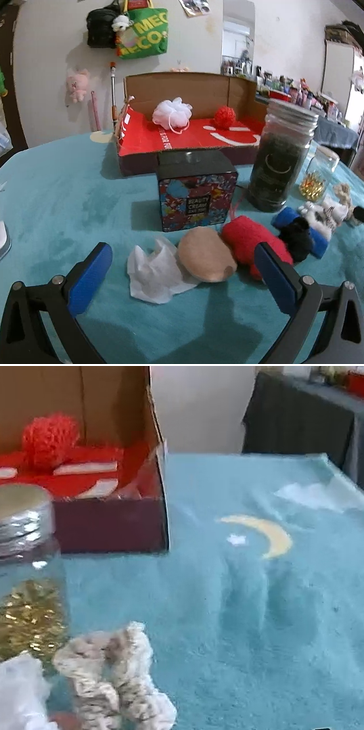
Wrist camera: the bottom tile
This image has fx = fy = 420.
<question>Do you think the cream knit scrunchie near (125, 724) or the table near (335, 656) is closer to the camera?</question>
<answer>The cream knit scrunchie, I think.</answer>
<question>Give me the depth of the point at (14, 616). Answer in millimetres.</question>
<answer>Somewhere near 155 mm.</answer>
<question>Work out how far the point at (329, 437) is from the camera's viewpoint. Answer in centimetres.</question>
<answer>The point at (329, 437) sits about 78.8 cm away.</answer>
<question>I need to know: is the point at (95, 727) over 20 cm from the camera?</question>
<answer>No.</answer>
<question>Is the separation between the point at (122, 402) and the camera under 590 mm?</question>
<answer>Yes.</answer>
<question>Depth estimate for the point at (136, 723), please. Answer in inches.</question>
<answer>Roughly 5.2 in from the viewpoint.</answer>
